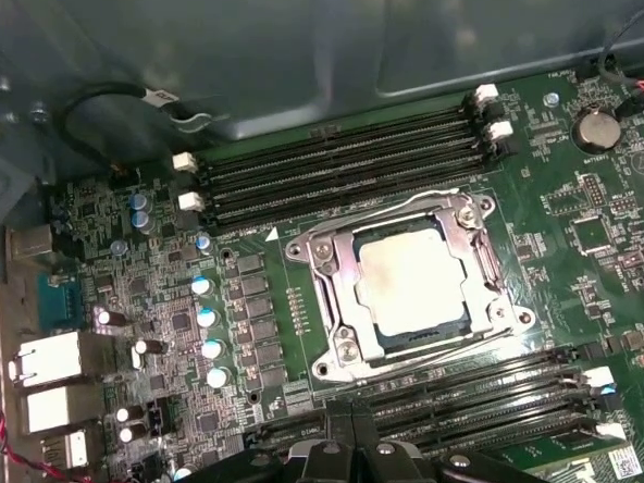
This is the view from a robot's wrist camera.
[request] Is the spot at pixel 215,406 less than 0.1 metres from the camera? (Y/N)
[reply] N.
[request] Find the depth of the spot at pixel 430,23. Give it in m. Roughly is fine.
[reply] ~0.17 metres.
[request] Depth order question: does the spot at pixel 292,466 come after the spot at pixel 317,122 going away from the camera? (Y/N)
[reply] N.
[request] How far does the camera sit from the spot at pixel 173,112? Give it in m. Roughly is fine.
[reply] ~0.19 metres.
[request] What depth does the camera see the spot at pixel 314,98 at? Give it in m. Roughly is fine.
[reply] ~0.21 metres.
[request] The spot at pixel 430,23 and the spot at pixel 314,98: distance? Give it in m. Roughly is fine.
[reply] ~0.06 metres.
